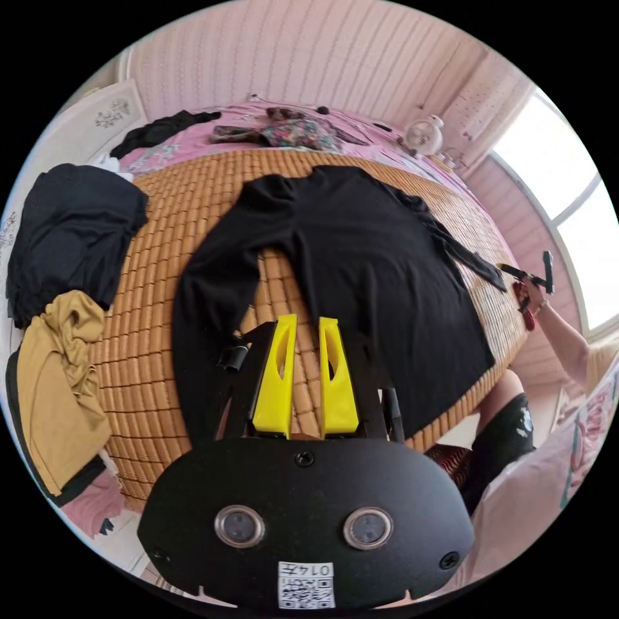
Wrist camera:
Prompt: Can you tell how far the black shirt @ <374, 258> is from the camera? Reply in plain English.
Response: The black shirt @ <374, 258> sits about 0.315 meters away.

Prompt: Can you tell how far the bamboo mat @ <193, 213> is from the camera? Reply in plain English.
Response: The bamboo mat @ <193, 213> sits about 0.277 meters away.

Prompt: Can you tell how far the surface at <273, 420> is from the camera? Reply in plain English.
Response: The surface at <273, 420> sits about 0.062 meters away.

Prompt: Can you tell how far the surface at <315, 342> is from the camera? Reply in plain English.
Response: The surface at <315, 342> sits about 0.248 meters away.

